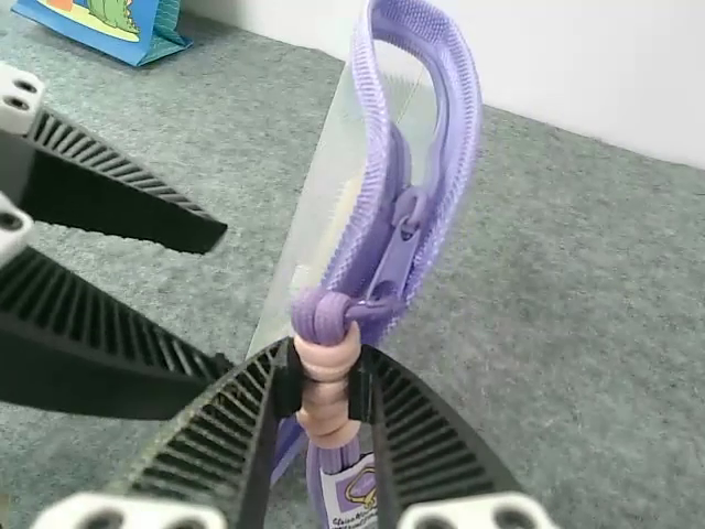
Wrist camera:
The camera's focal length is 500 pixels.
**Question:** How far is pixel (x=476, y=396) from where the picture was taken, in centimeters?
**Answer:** 30.4 centimeters

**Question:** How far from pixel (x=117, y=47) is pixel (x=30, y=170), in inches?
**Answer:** 18.9 inches

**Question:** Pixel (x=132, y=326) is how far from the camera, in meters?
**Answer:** 0.120 meters

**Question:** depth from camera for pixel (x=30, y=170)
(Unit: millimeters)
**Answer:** 134 millimeters

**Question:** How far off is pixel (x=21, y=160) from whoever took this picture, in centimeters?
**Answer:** 13.0 centimeters

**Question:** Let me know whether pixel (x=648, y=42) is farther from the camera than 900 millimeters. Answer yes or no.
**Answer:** no

